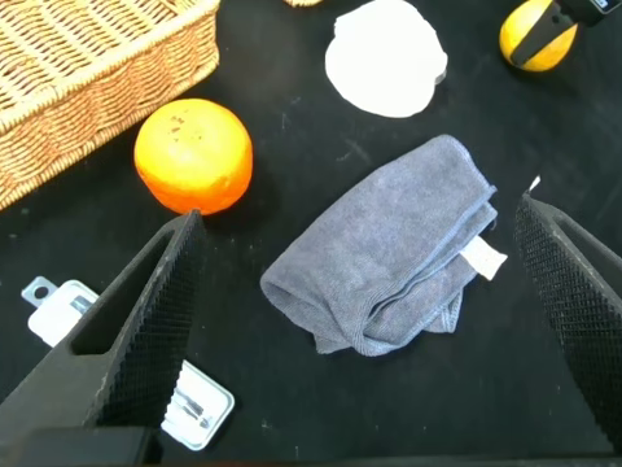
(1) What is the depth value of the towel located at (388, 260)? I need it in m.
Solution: 0.287
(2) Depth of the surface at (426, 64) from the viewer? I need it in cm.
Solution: 34.7
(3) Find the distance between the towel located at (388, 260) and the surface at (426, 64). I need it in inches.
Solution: 7.0
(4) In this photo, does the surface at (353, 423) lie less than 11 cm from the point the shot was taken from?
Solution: no
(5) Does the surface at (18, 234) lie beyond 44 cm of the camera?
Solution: no
